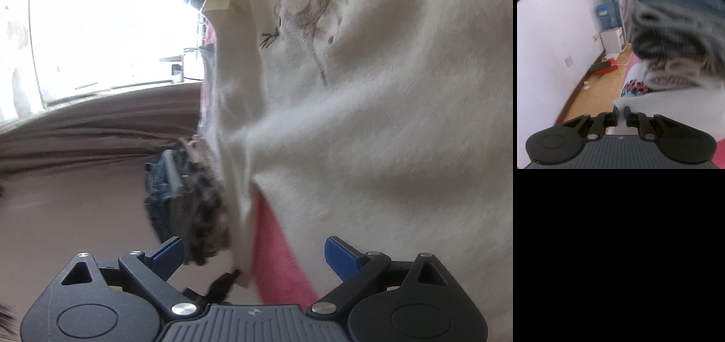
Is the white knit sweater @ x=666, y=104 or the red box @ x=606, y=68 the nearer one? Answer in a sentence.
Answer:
The white knit sweater is closer to the camera.
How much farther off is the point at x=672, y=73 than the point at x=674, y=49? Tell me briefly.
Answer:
Roughly 4.7 centimeters farther from the camera.
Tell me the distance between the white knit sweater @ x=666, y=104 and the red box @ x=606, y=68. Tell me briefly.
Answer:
Somewhere around 109.3 centimeters.
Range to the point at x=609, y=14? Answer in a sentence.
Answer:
The depth is 101.4 centimeters.
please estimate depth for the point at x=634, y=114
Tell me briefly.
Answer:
10.6 centimeters.
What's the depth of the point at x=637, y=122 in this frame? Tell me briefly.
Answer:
Depth: 9.6 centimeters.
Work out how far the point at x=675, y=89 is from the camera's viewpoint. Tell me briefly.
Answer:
19.2 centimeters from the camera.
